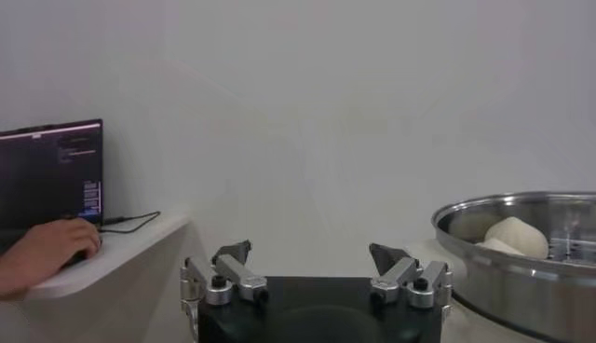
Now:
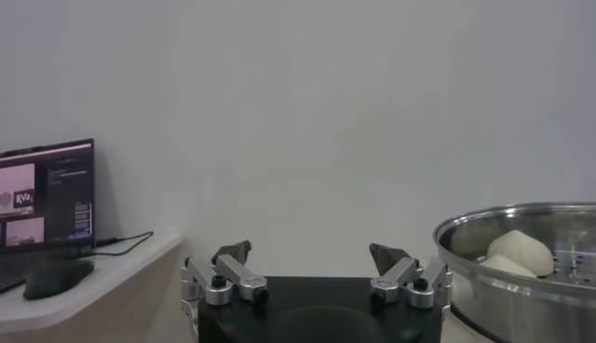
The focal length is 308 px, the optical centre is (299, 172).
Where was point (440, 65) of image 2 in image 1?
[447, 54]
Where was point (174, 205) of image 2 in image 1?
[180, 186]
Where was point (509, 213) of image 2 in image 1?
[508, 201]
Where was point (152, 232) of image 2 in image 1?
[159, 212]
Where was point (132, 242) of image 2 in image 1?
[140, 221]
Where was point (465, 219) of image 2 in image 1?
[464, 205]
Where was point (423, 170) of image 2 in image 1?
[425, 158]
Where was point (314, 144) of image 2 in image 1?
[319, 129]
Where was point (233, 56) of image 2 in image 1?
[240, 40]
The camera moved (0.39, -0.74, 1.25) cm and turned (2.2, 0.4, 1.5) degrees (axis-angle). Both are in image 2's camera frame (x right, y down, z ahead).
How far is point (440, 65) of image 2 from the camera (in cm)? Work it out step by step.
In image 1: (447, 54)
Lens distortion: small
With the camera's turn undone = (447, 54) rotated by (-2.2, -0.4, -1.5) degrees = (439, 64)
Parallax in x = 439 - 440 = -1 px, too small to triangulate
Estimated depth ≈ 63.6 cm
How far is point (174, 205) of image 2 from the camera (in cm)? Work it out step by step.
In image 1: (180, 186)
Lens distortion: small
With the camera's turn undone = (180, 186) rotated by (-2.2, -0.4, -1.5) degrees = (178, 201)
Parallax in x = 178 - 174 = 4 px, too small to triangulate
Estimated depth ≈ 72.4 cm
